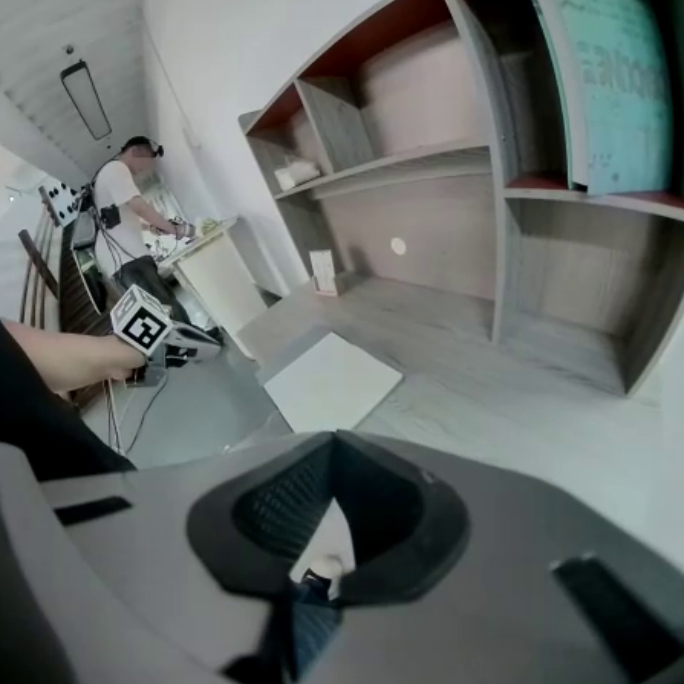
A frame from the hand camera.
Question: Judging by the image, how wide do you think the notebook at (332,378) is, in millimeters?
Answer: 215

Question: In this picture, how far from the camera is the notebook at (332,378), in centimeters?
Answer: 46.2

